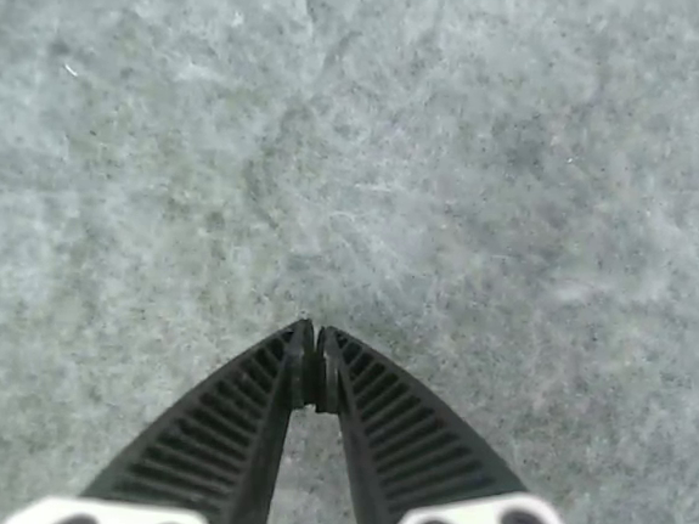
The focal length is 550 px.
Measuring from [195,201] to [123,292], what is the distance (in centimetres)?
2.8

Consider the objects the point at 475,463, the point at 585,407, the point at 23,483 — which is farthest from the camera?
the point at 585,407

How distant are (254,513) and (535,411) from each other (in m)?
0.091

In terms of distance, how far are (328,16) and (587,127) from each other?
0.272 feet

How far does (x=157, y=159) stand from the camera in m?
0.138

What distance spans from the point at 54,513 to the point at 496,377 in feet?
0.364

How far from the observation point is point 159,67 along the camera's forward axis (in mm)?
140

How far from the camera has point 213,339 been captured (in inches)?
5.42

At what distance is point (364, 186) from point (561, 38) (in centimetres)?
7.8

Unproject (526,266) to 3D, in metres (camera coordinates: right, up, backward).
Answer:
(0.051, -0.001, -0.156)

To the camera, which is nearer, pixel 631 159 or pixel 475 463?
pixel 475 463

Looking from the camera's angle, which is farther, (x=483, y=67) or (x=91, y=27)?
(x=483, y=67)

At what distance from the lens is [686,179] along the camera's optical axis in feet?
0.553

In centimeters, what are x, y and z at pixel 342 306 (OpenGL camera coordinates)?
(-0.2, -1.2, -14.5)

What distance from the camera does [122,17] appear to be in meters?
0.139

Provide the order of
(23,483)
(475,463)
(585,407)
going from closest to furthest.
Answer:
(475,463) < (23,483) < (585,407)

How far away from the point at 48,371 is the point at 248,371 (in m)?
0.053

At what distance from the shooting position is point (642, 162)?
16.6 centimetres

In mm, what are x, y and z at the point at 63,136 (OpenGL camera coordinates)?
(-70, 31, -135)

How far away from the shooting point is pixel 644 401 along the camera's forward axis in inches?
6.29

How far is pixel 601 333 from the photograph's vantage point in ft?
0.520

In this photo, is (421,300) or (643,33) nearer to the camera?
(421,300)

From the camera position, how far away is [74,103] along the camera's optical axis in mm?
136
